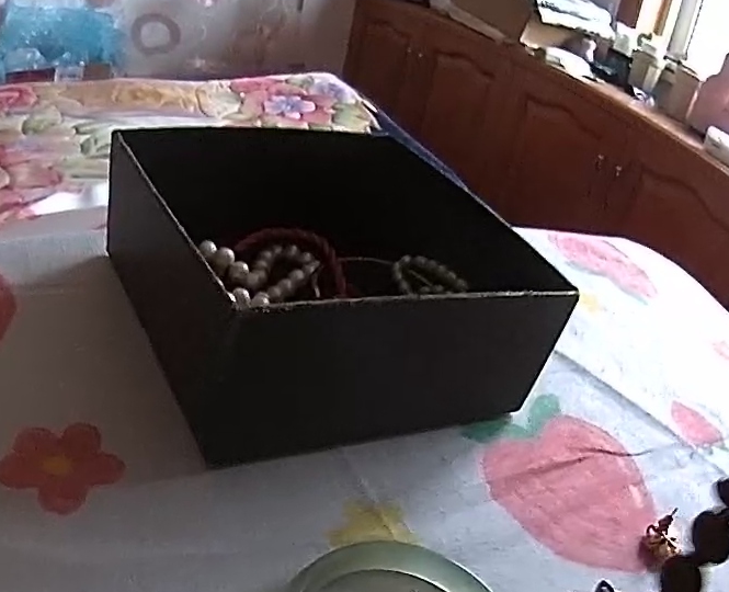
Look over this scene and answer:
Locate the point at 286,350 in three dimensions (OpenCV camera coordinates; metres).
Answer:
(-0.020, 0.014, 0.171)

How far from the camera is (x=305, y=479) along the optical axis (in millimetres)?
194

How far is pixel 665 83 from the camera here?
165.9 centimetres

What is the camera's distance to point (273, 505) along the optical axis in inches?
7.14

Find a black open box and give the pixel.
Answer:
(334, 298)

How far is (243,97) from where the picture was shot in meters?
1.351

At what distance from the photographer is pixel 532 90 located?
65.61 inches

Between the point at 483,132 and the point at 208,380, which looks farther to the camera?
the point at 483,132

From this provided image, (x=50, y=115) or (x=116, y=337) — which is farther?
(x=50, y=115)

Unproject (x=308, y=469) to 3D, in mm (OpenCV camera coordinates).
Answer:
(-16, 52, 197)

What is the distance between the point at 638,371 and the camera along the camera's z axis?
12.47 inches

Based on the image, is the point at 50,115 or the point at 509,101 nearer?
the point at 50,115

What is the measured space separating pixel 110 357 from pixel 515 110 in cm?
166.7

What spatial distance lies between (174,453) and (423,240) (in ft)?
0.486

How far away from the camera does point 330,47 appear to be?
7.344 feet

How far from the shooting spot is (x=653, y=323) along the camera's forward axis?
370 millimetres

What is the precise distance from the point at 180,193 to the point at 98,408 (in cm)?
10.4

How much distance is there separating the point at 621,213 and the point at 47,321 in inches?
57.55
